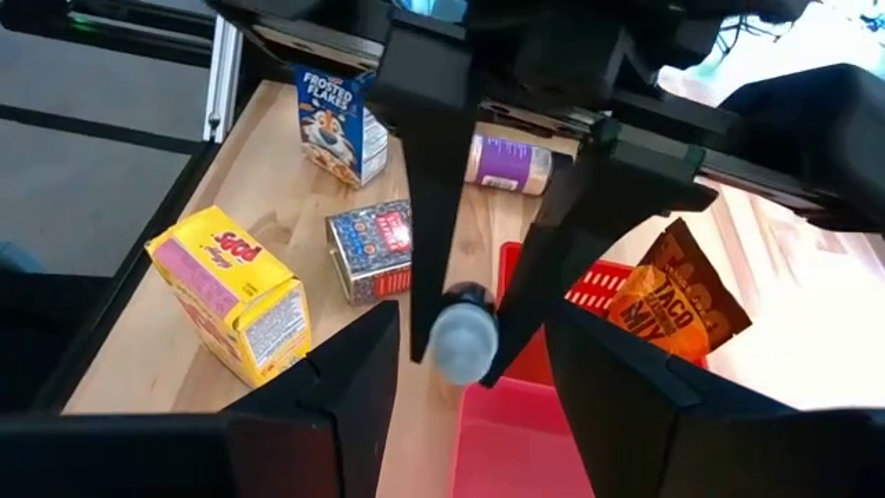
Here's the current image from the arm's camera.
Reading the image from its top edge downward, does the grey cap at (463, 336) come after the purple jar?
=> Yes.
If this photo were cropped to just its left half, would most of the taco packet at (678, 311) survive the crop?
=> No.
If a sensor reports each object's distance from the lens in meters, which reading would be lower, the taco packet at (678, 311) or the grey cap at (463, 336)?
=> The grey cap.
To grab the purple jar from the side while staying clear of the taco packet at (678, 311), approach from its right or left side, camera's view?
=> Left.
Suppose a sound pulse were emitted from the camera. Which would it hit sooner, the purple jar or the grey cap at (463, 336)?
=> The grey cap.
